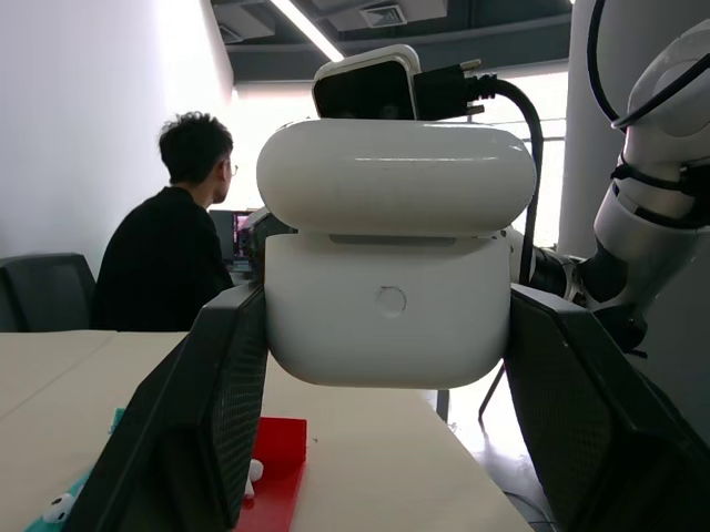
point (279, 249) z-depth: 8.8 centimetres
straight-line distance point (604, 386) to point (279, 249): 6.0 centimetres
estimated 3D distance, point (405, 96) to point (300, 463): 28.9 centimetres
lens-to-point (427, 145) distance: 7.7 centimetres
